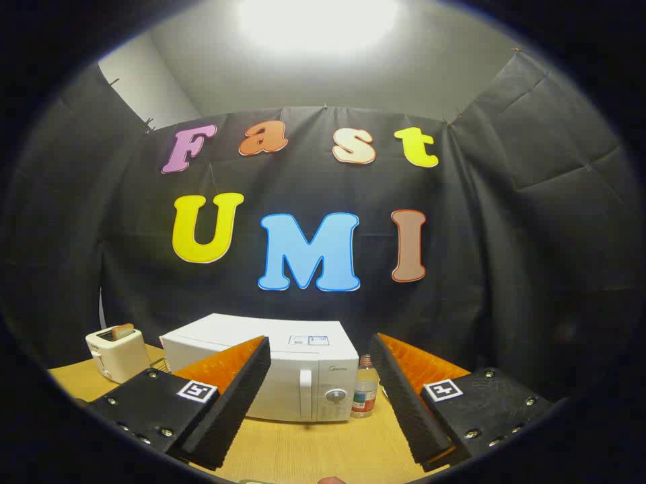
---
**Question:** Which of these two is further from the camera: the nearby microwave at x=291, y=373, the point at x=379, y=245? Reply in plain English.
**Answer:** The point at x=379, y=245.

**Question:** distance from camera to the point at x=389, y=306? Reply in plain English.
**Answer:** It's roughly 72.6 cm from the lens.

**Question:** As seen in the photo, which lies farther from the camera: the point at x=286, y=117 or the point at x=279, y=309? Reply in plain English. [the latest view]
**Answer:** The point at x=286, y=117 is deeper.

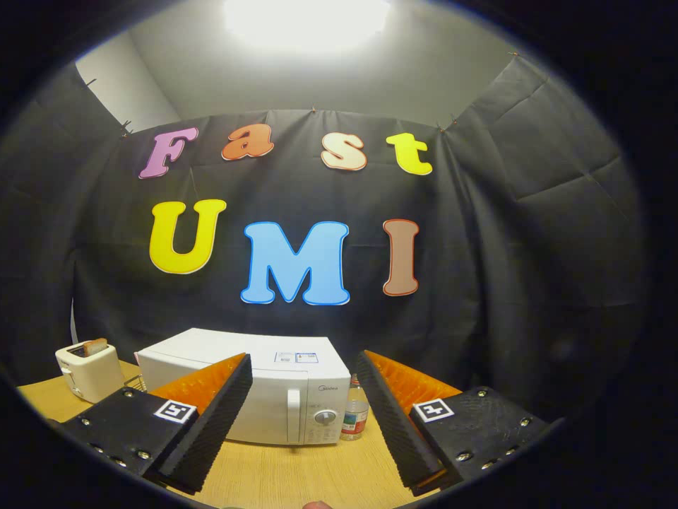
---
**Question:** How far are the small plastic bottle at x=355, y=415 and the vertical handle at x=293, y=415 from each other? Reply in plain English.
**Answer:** 13.4 cm or so.

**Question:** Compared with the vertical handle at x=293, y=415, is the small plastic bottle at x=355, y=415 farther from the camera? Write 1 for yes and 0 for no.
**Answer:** 1

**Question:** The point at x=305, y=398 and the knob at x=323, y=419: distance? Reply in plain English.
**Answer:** It's about 6.5 cm.

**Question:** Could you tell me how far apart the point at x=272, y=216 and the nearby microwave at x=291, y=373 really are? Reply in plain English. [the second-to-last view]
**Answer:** It's about 59.8 cm.

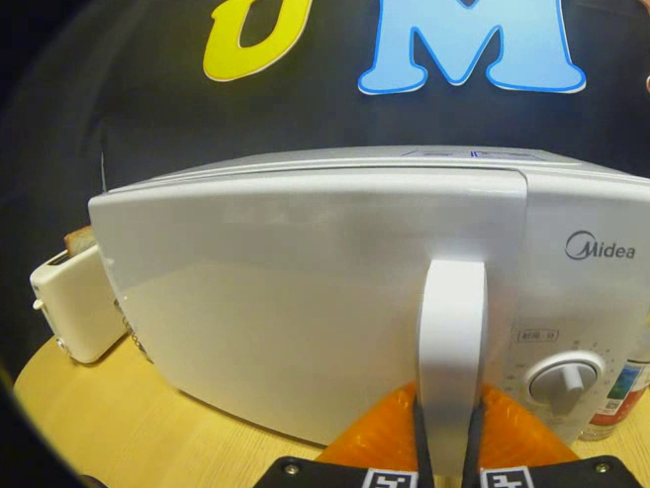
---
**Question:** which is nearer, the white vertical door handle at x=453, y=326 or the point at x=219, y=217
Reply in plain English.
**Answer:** The white vertical door handle at x=453, y=326, I think.

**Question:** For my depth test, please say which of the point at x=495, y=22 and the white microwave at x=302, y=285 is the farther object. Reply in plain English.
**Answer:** The point at x=495, y=22, it's more distant.

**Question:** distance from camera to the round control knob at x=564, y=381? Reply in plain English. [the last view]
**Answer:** The camera is 10.2 cm from the round control knob at x=564, y=381.

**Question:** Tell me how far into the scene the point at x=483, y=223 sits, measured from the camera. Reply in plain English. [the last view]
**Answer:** Its depth is about 10.1 cm.

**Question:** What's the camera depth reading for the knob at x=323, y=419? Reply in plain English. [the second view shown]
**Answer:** It's about 31.0 cm away.

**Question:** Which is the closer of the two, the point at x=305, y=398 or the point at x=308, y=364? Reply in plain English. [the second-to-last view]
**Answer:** The point at x=305, y=398 is closer.

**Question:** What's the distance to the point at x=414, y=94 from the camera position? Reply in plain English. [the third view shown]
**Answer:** The camera is 43.8 cm from the point at x=414, y=94.

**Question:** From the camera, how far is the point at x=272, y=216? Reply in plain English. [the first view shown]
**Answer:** Depth: 77.3 cm.

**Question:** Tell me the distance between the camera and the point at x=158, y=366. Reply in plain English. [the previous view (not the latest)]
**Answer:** The depth is 27.2 cm.

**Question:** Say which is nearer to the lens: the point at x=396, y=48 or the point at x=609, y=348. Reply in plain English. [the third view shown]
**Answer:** Pretty sure it's the point at x=609, y=348.

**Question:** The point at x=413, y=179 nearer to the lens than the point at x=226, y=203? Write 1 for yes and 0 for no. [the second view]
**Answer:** 0

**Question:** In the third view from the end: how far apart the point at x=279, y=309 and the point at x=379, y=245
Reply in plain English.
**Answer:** It comes to 43.4 cm.

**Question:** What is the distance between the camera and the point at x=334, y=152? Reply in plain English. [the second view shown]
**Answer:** It's 83.9 cm away.

